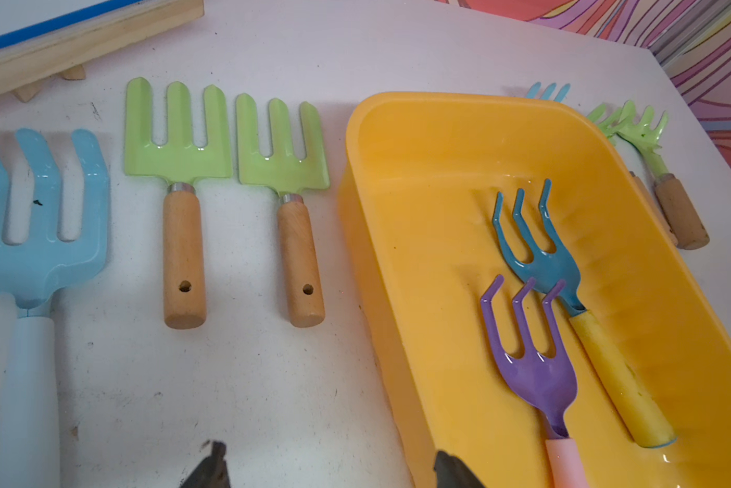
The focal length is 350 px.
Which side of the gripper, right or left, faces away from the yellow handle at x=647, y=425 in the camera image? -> left
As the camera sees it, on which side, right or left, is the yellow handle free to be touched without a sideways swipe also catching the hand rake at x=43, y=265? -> right
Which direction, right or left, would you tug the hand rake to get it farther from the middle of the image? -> left
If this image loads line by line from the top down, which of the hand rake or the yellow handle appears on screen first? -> the hand rake
